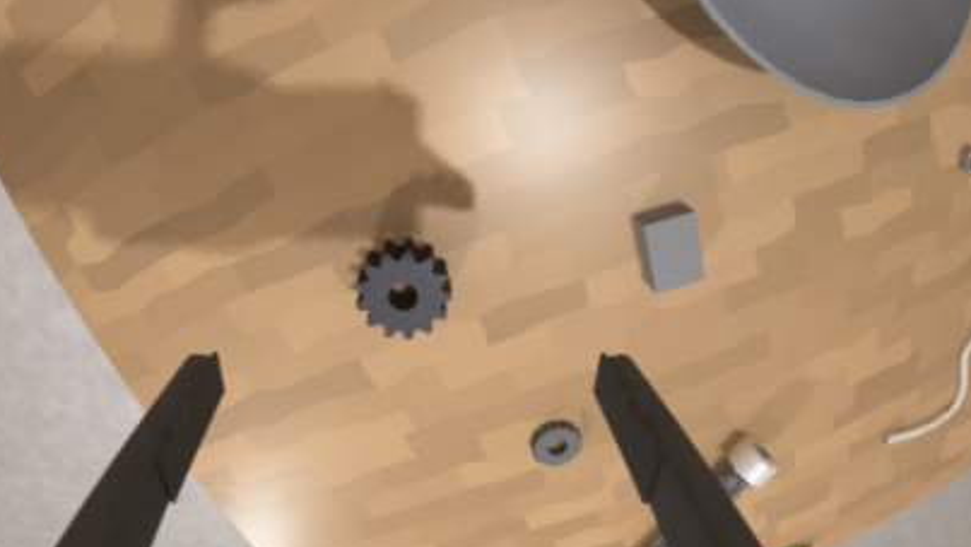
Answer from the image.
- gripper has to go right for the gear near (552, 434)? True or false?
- true
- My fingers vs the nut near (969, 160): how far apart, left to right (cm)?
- 32.7 cm to the right, roughly.
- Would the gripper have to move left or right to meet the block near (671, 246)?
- Going by the photo, right.
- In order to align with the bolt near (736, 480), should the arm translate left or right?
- Should be right.
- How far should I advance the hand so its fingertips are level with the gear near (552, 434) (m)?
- 0.119 m along the approach axis.
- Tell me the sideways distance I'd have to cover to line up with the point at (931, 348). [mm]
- Close to 356 mm to the right.
